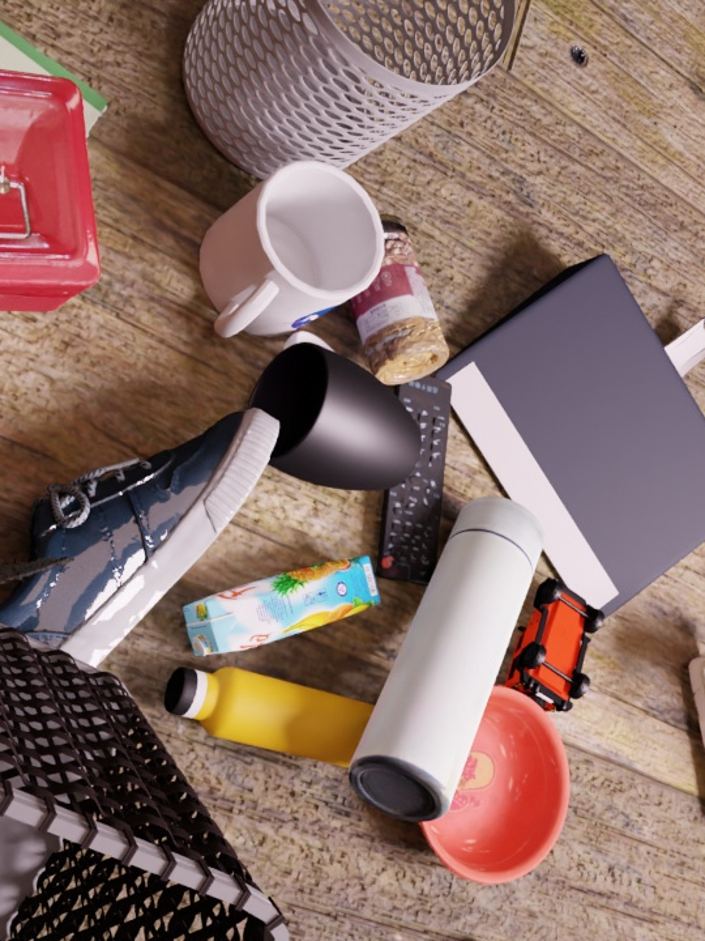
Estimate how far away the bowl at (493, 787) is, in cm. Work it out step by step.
Edges: (547, 712), (459, 876)
Actual size across the view ≈ 12.9 cm
Size in the image = √((547 - 459)² + (876 - 712)²) = 186 px
Focal length ≈ 1200 px
Depth = focal length · actual size / size in the image = 1200 · 12.9 / 186 = 83.2 cm
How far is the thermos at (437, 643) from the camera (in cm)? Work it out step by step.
Edges: (513, 501), (388, 815)
Actual size across the view ≈ 22.2 cm
Size in the image = √((513 - 388)² + (815 - 501)²) = 338 px
Depth = focal length · actual size / size in the image = 1200 · 22.2 / 338 = 78.8 cm
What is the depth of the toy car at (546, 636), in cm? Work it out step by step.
Edges: (578, 595), (538, 705)
Actual size across the view ≈ 8.5 cm
Size in the image = √((578 - 538)² + (705 - 595)²) = 117 px
Depth = focal length · actual size / size in the image = 1200 · 8.5 / 117 = 87.2 cm
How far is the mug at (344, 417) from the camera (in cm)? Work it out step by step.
Edges: (250, 407), (406, 407)
Actual size across the view ≈ 10.4 cm
Size in the image = 406 - 250 = 156 px
Depth = focal length · actual size / size in the image = 1200 · 10.4 / 156 = 80.0 cm
